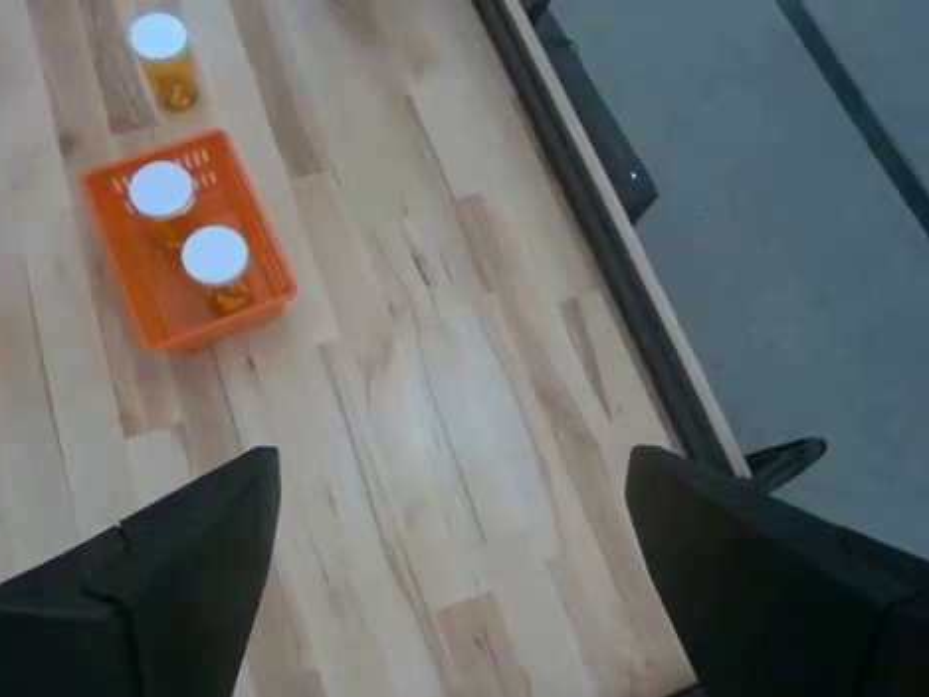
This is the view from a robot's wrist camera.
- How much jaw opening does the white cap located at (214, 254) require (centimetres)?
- The physical width of the white cap located at (214, 254) comes out to 4.6 centimetres.
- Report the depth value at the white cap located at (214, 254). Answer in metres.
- In this image, the depth of the white cap located at (214, 254) is roughly 0.444 metres.
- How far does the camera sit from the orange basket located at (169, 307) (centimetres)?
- The orange basket located at (169, 307) sits 50.2 centimetres from the camera.
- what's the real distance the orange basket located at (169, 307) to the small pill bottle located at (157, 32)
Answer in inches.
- A straight line from the orange basket located at (169, 307) to the small pill bottle located at (157, 32) would be 8.5 inches long.
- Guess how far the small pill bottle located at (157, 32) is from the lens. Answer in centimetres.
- The small pill bottle located at (157, 32) is at a depth of 50.2 centimetres.
